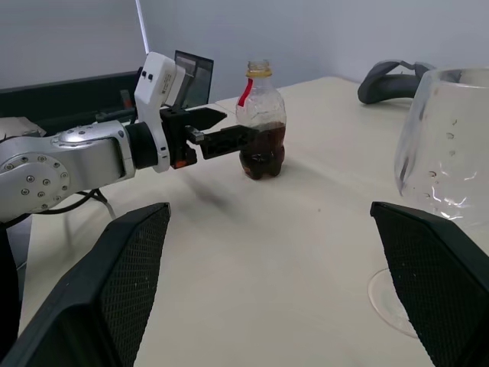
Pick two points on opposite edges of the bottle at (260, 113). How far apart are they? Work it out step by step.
Actual size ≈ 14.2 cm
Opposite edges: (256, 62), (266, 175)
Size in pixels = sqrt((266 - 256)^2 + (175 - 62)^2) = 113 px
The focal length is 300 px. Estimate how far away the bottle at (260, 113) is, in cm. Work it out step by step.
Depth = focal length * actual size / size in pixels = 300 * 14.2 / 113 = 37.7 cm
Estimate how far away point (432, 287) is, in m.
0.071
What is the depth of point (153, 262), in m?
0.084
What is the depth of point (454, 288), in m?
0.064
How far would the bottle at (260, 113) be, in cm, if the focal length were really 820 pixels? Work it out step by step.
Depth = focal length * actual size / size in pixels = 820 * 14.2 / 113 = 103.0 cm
